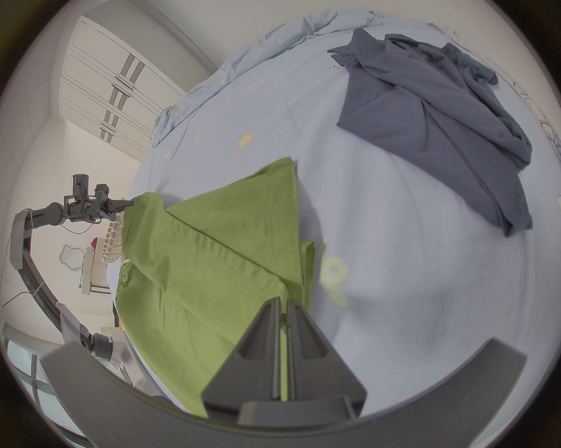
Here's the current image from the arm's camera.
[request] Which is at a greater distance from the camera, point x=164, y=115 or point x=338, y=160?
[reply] Looks like point x=164, y=115.
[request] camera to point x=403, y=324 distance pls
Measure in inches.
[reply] About 3 inches from the camera.
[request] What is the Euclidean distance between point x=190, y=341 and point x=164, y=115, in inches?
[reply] Looks like 51 inches.
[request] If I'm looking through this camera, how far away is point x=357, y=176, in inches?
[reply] Estimated at 5 inches.
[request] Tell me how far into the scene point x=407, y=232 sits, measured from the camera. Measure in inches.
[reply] About 4 inches from the camera.
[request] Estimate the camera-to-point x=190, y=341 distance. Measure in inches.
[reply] Estimated at 6 inches.
